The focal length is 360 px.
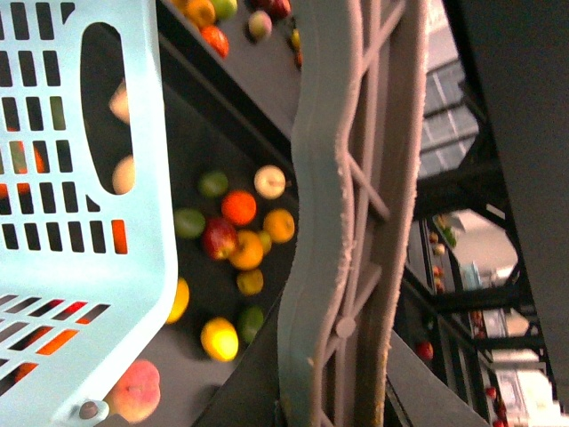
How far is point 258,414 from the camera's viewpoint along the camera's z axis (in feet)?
0.20

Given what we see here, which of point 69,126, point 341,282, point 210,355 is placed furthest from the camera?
point 210,355

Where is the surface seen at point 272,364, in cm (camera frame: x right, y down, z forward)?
(-0.2, 3.0, 7.1)

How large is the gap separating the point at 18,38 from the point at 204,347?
1.852ft

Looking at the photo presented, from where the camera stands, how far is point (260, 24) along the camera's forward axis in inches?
44.98

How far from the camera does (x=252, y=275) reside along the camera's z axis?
80.7 cm

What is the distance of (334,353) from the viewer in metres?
0.06

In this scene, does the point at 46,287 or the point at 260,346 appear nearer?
the point at 260,346

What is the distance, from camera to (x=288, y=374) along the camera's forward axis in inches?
2.47

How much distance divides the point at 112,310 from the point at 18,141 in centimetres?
14.0

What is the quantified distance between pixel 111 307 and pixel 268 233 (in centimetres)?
70.4

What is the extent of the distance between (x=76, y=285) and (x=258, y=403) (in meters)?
0.23

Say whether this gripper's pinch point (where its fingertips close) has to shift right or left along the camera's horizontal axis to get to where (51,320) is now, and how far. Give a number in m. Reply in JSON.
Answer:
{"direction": "left", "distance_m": 0.149}

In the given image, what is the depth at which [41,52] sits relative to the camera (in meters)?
0.22

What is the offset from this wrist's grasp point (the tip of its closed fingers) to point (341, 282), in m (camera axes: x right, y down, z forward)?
(0.001, -0.010, -0.040)

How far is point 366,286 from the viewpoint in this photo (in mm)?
66

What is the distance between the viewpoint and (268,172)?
0.93 m

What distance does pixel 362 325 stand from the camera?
0.07 meters

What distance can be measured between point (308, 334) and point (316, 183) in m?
0.03

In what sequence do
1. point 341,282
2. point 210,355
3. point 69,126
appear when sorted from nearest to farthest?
point 341,282, point 69,126, point 210,355

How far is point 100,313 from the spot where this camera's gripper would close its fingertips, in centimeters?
17.5

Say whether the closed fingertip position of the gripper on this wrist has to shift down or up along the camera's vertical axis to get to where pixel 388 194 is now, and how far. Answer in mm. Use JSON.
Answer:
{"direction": "up", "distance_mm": 26}

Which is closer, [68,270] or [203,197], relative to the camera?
[68,270]

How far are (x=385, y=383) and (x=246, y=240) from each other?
2.338ft

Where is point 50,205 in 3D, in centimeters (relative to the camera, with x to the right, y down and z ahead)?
(-17.7, -0.9, 26.5)

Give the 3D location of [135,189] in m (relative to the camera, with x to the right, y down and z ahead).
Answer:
(-0.098, -0.018, 0.233)

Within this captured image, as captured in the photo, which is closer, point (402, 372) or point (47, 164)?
point (402, 372)
